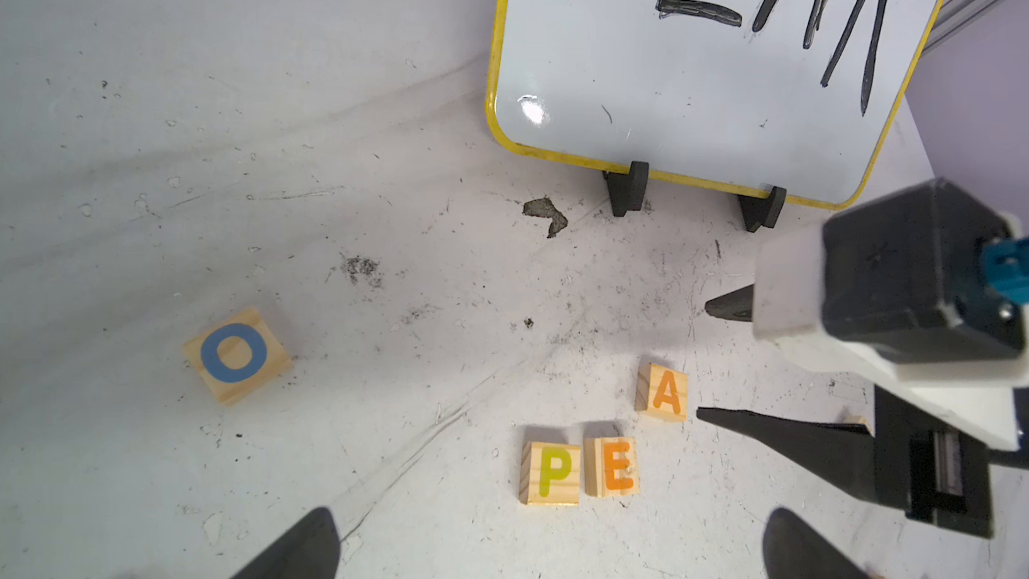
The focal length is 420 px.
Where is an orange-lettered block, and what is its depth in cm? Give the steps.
Location: (660, 383)
Edges: (637, 389), (687, 395)
Size in the image = sqrt((687 - 637)**2 + (395 - 389)**2) = 50 px
Physical size ~ 3.4 cm
Distance = focal length * physical size / size in the image = 420 * 3.4 / 50 = 28.6 cm
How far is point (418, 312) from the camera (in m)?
0.237
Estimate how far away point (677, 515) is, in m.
0.270
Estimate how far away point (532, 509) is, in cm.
23.3
